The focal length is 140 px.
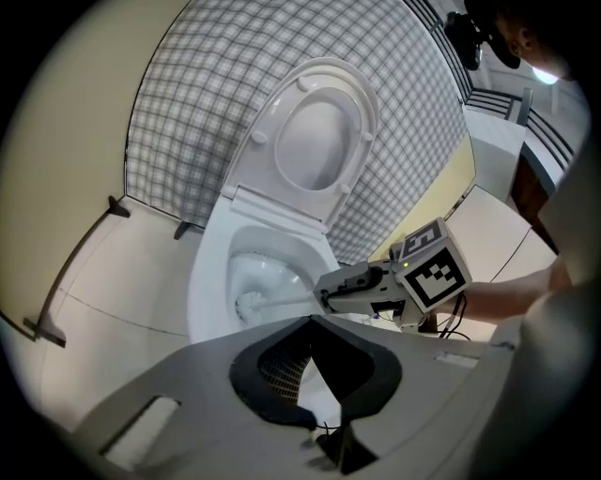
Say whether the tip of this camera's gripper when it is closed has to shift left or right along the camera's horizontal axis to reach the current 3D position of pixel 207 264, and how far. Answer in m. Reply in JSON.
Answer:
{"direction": "left", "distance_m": 0.158}

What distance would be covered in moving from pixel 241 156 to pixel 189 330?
38.3 centimetres

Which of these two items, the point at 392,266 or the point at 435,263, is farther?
the point at 392,266

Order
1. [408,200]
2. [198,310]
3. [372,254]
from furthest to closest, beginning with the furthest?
[372,254] > [408,200] > [198,310]

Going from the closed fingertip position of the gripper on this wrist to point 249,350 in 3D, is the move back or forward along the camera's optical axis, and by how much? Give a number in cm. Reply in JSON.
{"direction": "back", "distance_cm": 5.6}

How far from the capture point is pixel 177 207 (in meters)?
0.596

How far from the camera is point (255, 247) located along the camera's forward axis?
1.353ft

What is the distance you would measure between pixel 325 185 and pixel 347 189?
0.259ft

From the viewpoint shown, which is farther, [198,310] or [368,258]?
[368,258]

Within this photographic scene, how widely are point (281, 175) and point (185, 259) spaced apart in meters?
0.609

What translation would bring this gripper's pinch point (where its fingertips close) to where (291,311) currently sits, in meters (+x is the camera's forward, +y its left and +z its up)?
(0.318, 0.046, -0.174)

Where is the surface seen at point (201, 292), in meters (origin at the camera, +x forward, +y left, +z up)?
(0.159, 0.135, -0.069)

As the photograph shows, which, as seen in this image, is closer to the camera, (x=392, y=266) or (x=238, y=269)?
(x=392, y=266)

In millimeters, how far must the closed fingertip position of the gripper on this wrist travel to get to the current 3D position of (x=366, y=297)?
102

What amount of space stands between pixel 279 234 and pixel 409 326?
0.366m

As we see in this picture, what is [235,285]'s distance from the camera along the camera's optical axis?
37.3 centimetres

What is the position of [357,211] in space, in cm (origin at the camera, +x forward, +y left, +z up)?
(90.5, -36.2, 20.1)

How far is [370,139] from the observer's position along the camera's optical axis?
0.375 m

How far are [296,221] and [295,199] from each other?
0.072 metres

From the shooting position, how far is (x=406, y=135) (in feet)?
2.017

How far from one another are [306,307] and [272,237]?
24.1cm

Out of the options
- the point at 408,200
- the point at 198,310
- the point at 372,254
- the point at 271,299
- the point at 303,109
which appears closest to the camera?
the point at 198,310

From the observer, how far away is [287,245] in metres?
0.438

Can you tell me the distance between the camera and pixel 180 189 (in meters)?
0.549

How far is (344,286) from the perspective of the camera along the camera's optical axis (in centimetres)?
20.8

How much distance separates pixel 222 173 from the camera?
57.2 cm

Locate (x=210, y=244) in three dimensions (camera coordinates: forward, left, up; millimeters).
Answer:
(228, 166, -5)
